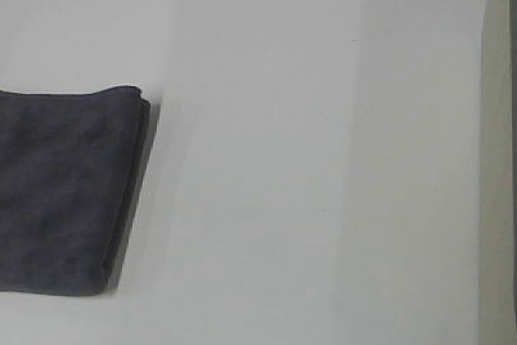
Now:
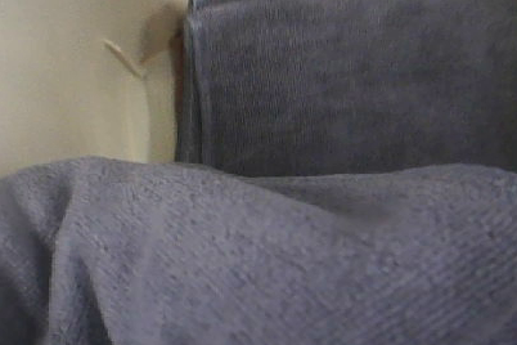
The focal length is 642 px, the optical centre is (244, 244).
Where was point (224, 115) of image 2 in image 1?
out of view
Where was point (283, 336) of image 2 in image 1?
out of view
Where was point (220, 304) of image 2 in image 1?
out of view
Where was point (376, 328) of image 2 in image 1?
out of view
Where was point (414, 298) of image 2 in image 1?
out of view
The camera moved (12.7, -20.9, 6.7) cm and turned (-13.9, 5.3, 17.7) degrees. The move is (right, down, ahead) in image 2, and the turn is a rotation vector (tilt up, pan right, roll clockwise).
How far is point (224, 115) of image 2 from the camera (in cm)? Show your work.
Match in image 1: out of view, so can't triangulate
Estimated depth ≈ 32.0 cm
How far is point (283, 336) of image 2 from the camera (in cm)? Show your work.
Match in image 1: out of view, so can't triangulate
Estimated depth ≈ 9.4 cm
